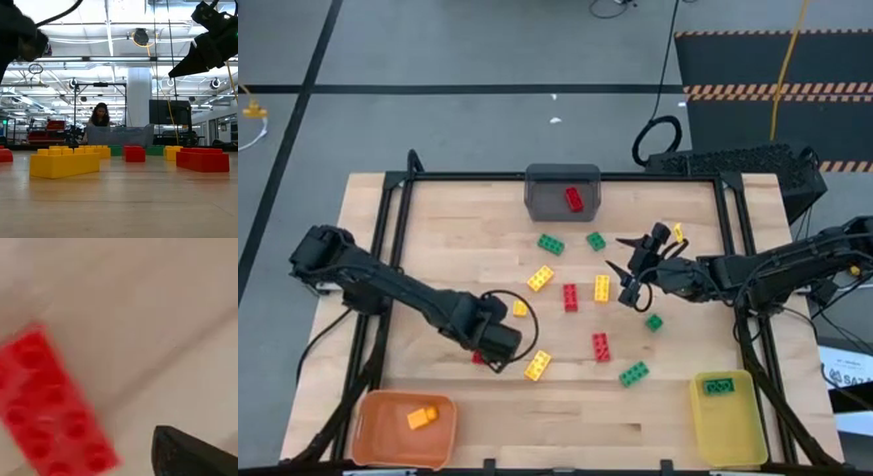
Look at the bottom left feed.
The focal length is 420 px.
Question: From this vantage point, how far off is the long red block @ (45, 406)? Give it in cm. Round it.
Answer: 15cm.

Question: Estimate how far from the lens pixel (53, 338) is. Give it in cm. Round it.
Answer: 17cm.

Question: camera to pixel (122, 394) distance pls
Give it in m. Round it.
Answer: 0.18m.

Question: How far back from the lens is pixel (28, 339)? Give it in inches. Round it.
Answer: 6in.

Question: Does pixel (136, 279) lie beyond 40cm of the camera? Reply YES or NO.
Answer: NO.

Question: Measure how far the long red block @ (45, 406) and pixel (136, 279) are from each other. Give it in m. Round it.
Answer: 0.06m.

